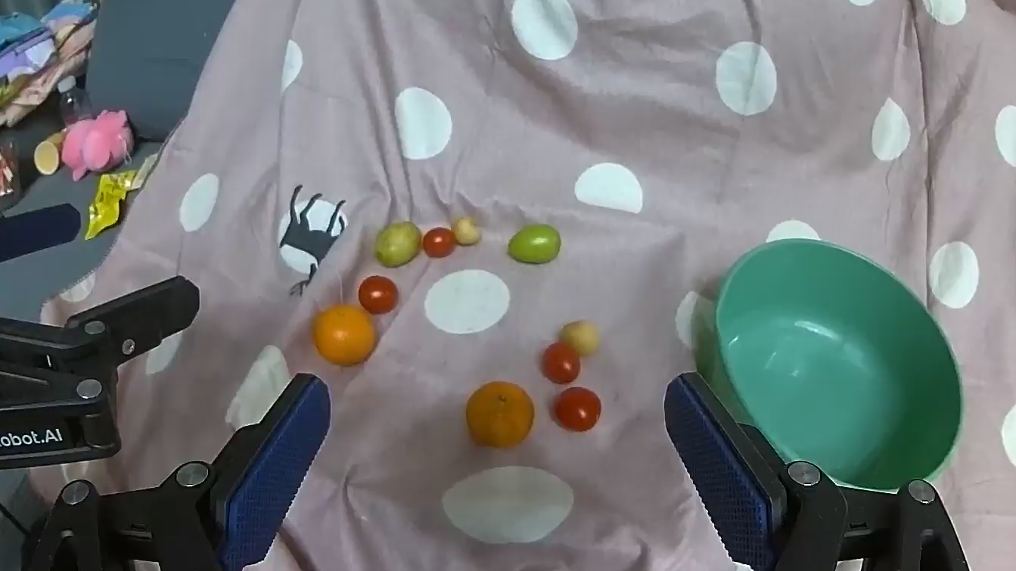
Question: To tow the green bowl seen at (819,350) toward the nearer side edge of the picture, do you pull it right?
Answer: Yes.

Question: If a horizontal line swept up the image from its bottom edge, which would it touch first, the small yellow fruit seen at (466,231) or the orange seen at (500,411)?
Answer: The orange.

